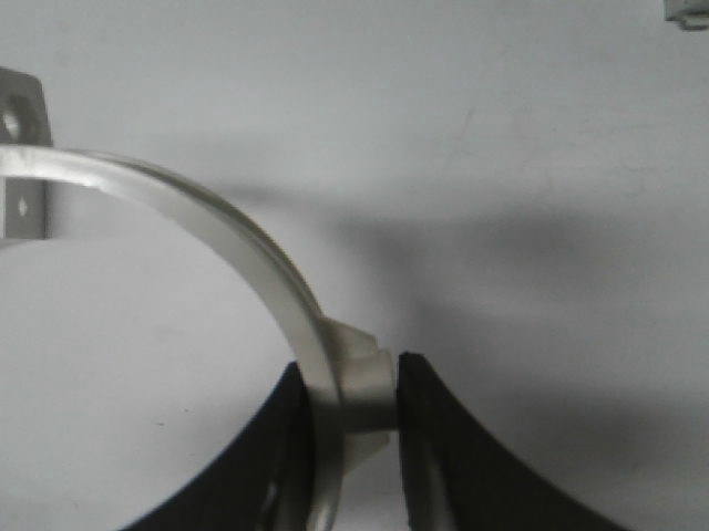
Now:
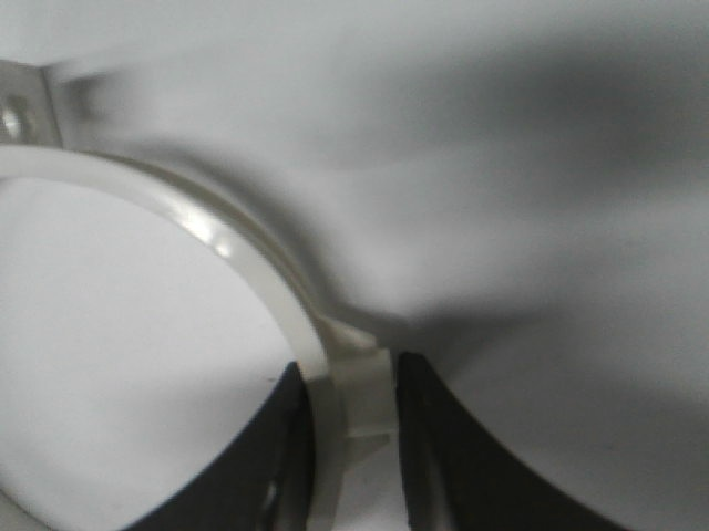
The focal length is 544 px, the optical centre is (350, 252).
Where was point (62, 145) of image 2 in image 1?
[31, 235]
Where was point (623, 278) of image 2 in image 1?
hidden
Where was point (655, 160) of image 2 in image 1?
[420, 310]
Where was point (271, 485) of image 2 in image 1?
on the gripper
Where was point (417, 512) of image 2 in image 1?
on the gripper
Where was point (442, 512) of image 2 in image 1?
on the gripper
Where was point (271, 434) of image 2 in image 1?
on the gripper
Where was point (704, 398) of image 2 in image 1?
hidden
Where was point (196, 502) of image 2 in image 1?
on the gripper
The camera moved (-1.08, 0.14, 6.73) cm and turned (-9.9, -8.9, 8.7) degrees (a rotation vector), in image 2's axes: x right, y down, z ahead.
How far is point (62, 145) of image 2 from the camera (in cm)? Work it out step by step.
In image 1: (31, 235)
Lens distortion: small
Without the rotation = (31, 235) rotated by (9.9, 8.9, -8.7) degrees = (127, 184)
Parallax in x = 127 − 62 = 65 px
Pixels from centre = 127 − 350 = -223 px
Depth = (focal length × move right − pixels from centre × move ahead) / parallax = (544 × (-1.08) − (-223) × 6.73) / 65 = (-587.52 − (-1500.79)) / 65 = 913.27 / 65 = 14.1 cm
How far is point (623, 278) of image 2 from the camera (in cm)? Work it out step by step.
In image 1: hidden, so can't triangulate
Depth by eye ≈ 12.0 cm
